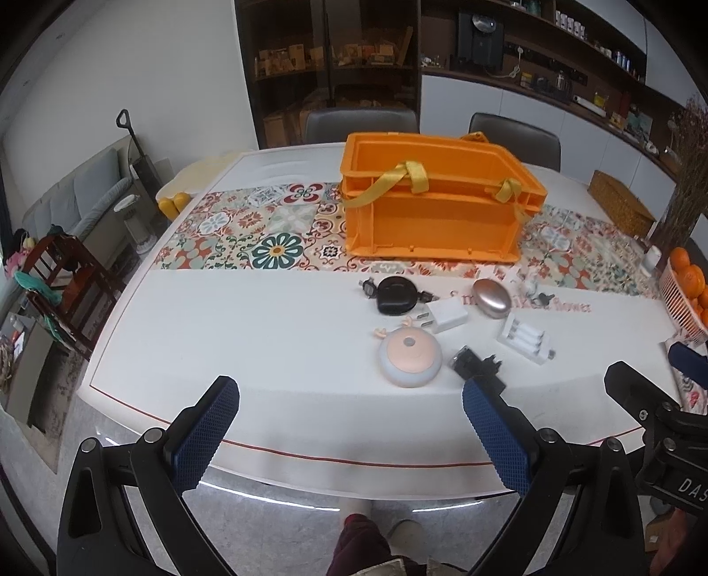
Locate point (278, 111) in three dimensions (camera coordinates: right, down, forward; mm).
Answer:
(-407, -1068, 1226)

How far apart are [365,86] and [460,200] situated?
5.047 feet

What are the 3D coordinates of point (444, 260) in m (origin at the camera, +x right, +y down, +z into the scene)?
(0.149, -0.065, 0.411)

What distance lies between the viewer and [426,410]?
0.27 meters

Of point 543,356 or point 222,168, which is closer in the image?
point 543,356

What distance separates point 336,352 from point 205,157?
77.28 inches

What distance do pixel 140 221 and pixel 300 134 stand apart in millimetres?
1234

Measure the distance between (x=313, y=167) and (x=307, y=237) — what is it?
0.31m

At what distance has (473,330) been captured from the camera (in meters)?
0.33

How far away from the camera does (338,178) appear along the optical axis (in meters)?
0.61

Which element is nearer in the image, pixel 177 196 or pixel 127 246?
pixel 177 196

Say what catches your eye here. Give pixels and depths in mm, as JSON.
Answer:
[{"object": "orange crate", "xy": [436, 202], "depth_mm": 337}]

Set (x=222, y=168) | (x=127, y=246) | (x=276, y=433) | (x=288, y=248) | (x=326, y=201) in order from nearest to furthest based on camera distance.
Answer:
(x=276, y=433) → (x=288, y=248) → (x=326, y=201) → (x=222, y=168) → (x=127, y=246)

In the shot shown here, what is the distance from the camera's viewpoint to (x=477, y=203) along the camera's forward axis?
0.32m

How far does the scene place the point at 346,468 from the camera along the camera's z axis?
0.24 m

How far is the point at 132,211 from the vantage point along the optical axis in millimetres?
1320

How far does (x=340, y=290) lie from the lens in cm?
38.3

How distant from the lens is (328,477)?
9.10 inches
